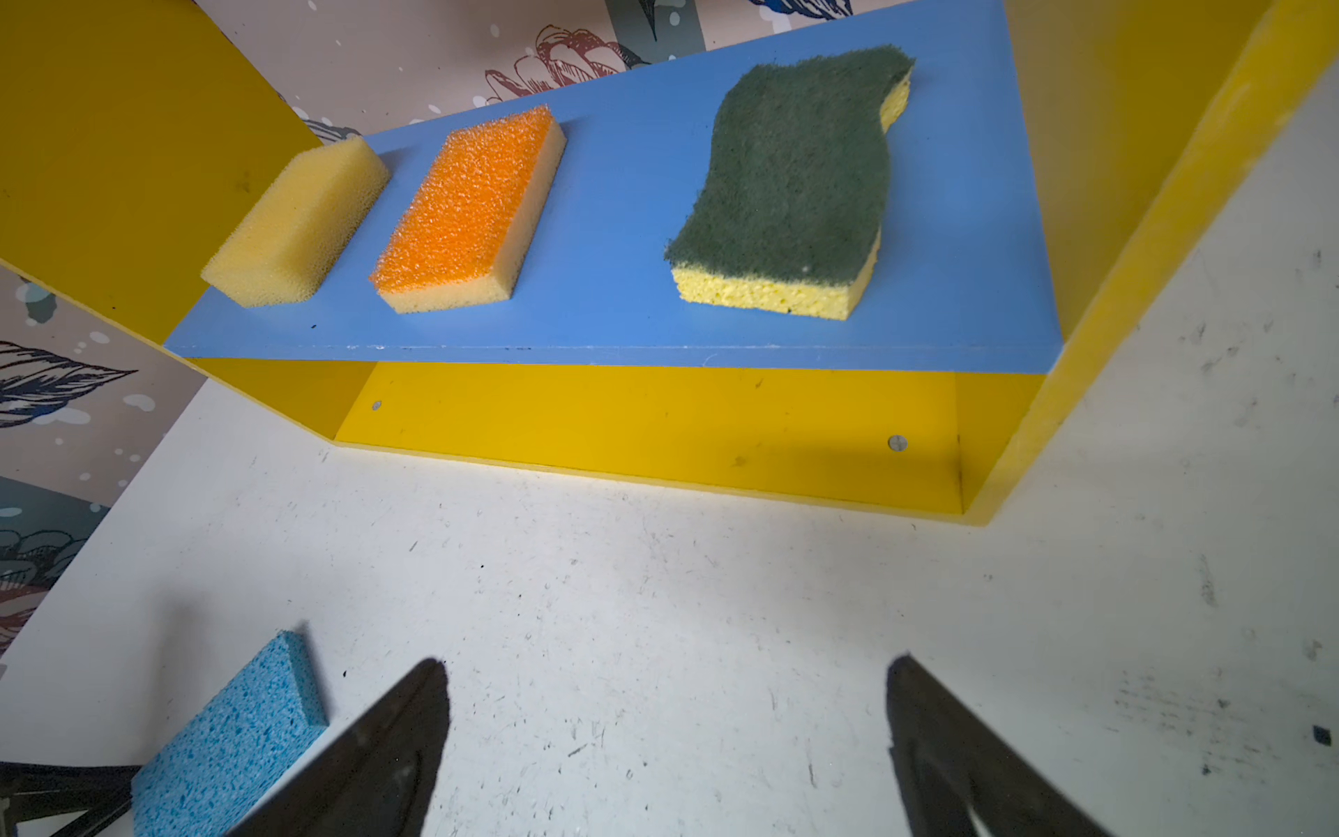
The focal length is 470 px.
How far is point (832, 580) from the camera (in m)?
0.255
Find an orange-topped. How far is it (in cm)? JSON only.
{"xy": [471, 209], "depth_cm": 23.2}
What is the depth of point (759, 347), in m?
0.166
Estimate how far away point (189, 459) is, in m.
0.502
